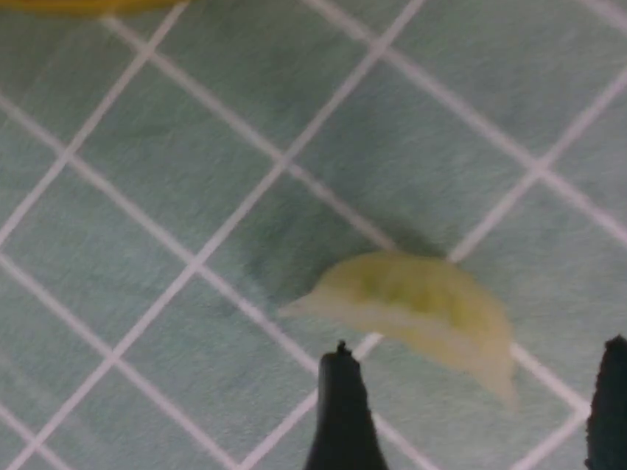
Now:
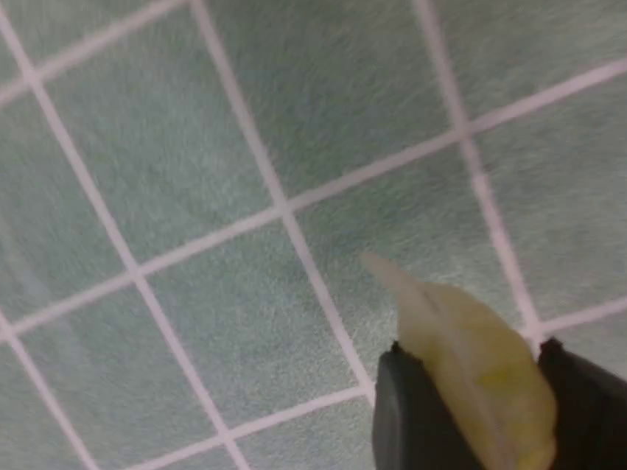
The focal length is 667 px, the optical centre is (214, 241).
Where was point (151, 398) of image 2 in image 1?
[163, 459]
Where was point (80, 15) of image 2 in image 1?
[7, 182]
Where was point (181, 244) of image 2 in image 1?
[136, 320]
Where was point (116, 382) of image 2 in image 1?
[131, 455]
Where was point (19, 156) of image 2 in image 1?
[0, 298]
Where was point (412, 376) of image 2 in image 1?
on the gripper
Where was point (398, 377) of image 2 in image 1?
on the gripper
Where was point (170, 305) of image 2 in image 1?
[147, 373]
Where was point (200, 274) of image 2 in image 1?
[159, 339]
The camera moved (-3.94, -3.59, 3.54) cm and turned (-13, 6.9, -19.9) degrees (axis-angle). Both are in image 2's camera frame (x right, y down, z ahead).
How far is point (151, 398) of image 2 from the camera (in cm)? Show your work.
Match in image 1: (163, 459)
Lens distortion: small
With the camera's turn undone = (163, 459) rotated by (13, -6.9, 19.9) degrees = (42, 263)
Shift in y = 263 − 398 = -135 px
Pixels from centre = 263 − 241 = 22 px
Depth = (focal length × move down − pixels from centre × move ahead) / shift = (667 × (-3.59) − 22 × 3.54) / (-135) = (-2394.53 − 77.88) / (-135) = -2472.41 / (-135) = 18.3 cm
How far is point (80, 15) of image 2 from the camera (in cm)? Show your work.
Match in image 1: (7, 182)
Lens distortion: small
With the camera's turn undone = (7, 182) rotated by (13, -6.9, 19.9) degrees = (-35, -71)
Shift in x = -35 − 80 = -115 px
Pixels from centre = -35 − 214 = -249 px
Depth = (focal length × move right − pixels from centre × move ahead) / shift = (667 × (-3.94) − (-249) × 3.54) / (-115) = (-2627.98 − (-881.46)) / (-115) = -1746.52 / (-115) = 15.2 cm
